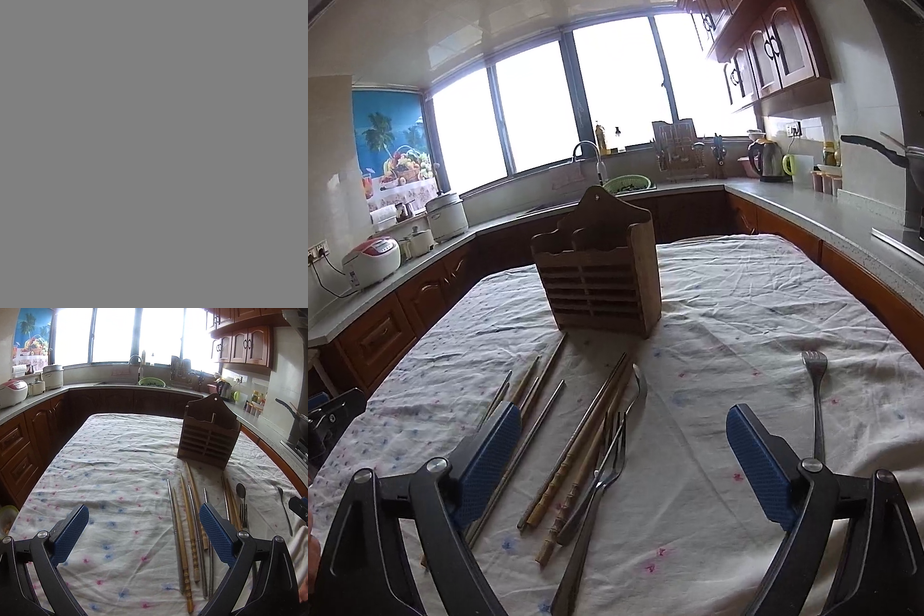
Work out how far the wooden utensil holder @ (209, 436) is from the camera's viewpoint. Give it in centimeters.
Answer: 33.8
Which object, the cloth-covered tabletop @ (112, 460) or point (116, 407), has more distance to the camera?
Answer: point (116, 407)
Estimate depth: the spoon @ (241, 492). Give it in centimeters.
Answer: 29.0
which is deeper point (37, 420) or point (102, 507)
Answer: point (37, 420)
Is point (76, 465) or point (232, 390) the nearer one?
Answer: point (76, 465)
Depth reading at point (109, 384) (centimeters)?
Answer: 129.2
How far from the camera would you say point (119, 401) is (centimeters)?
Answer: 135.3
